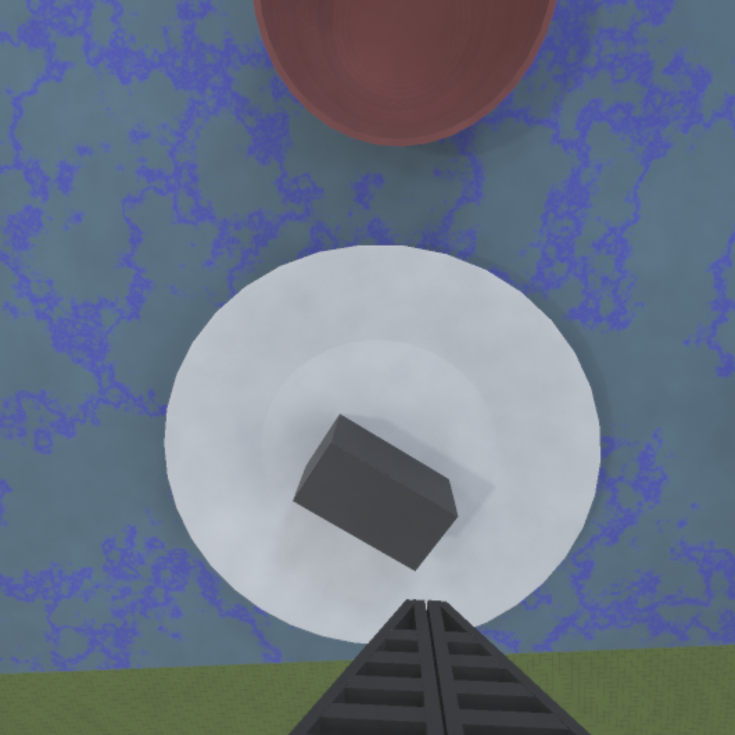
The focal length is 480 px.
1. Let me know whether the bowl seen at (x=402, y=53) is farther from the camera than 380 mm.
No.
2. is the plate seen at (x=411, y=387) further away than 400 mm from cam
No.
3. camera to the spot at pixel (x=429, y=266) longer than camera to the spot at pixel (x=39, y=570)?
No.
